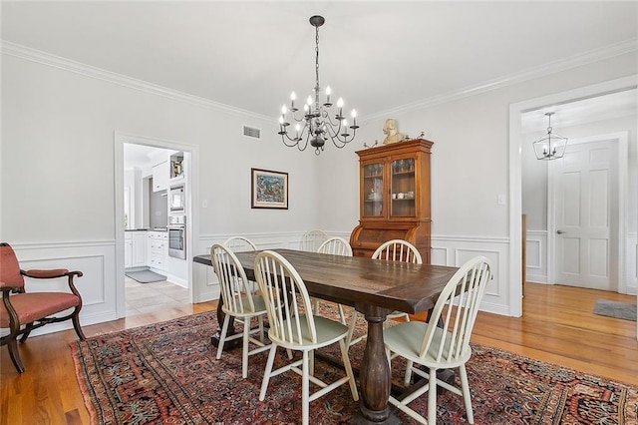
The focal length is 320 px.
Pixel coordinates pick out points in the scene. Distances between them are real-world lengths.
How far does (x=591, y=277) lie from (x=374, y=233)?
341cm

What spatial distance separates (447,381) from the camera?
77.6 inches

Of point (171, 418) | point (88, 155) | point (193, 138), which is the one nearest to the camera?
point (171, 418)

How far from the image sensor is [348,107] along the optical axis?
13.9 ft

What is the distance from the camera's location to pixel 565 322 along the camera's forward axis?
3.22 meters

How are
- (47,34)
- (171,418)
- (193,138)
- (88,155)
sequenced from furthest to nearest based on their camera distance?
1. (193,138)
2. (88,155)
3. (47,34)
4. (171,418)

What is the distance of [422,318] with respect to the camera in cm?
343

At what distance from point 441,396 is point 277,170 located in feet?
12.2

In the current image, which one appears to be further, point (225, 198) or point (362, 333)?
point (225, 198)

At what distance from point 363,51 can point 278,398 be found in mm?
2796

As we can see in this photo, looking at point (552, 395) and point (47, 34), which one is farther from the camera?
point (47, 34)

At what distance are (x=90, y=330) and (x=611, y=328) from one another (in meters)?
5.00

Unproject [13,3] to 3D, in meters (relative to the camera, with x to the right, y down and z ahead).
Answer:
(-2.16, -1.48, 2.23)

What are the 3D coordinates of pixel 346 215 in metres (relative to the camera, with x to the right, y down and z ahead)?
(0.44, 0.06, 5.08)

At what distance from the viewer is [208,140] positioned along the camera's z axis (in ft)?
13.5

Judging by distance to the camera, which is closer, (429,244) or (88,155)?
(88,155)

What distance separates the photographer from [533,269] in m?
5.24

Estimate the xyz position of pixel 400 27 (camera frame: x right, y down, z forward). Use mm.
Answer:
(638, -1451, 2482)

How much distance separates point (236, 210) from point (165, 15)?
2.51 metres

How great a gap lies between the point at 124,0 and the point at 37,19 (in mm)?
831

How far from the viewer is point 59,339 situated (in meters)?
2.81

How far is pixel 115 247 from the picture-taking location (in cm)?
338

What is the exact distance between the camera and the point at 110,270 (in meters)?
3.34
